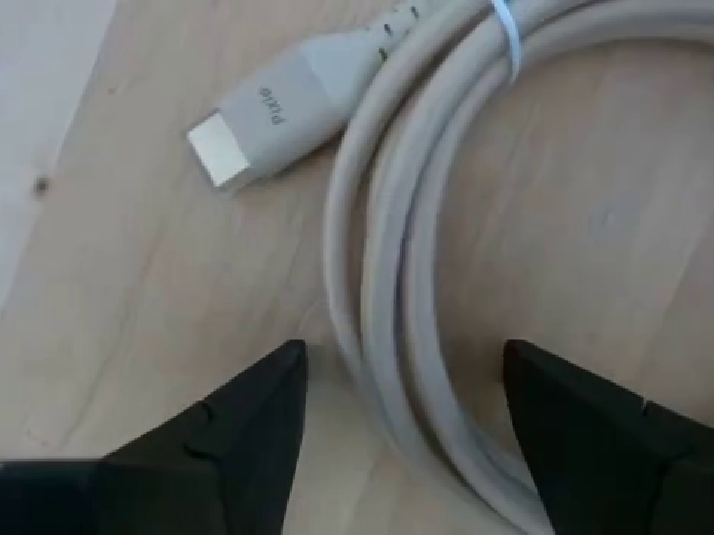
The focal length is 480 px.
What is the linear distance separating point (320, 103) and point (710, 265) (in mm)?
82

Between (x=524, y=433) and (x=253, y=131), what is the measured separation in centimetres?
7.7

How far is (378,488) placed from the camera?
99 mm

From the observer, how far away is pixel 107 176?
0.09 metres

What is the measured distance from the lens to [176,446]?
0.06 meters

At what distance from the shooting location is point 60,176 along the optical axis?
93 millimetres

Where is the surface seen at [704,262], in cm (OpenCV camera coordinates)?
(6.8, -0.1, 9.4)

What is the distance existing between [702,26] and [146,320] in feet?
0.39

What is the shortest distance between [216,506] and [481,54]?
8.1 centimetres

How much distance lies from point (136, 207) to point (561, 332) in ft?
0.29

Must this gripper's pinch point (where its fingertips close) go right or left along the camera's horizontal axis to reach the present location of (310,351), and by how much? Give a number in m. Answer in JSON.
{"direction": "left", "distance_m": 0.020}

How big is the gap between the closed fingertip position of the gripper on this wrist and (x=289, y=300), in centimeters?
3.0

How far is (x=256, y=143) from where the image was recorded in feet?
0.29

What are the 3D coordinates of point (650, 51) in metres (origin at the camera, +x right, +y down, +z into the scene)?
(0.056, -0.041, 0.091)

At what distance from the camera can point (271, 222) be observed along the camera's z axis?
9.4cm

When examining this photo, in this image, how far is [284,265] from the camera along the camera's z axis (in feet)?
0.31

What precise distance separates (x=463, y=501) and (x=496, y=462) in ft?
0.03

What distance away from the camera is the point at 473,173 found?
3.66 inches

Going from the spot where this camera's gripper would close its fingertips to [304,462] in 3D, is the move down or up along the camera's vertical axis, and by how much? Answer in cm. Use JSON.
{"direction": "down", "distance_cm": 2.0}

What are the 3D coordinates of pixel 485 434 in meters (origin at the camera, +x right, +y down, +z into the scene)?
(0.026, 0.034, 0.097)

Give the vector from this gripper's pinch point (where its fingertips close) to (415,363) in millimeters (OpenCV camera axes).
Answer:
(1, -2, -20)

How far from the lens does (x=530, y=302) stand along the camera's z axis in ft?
0.31
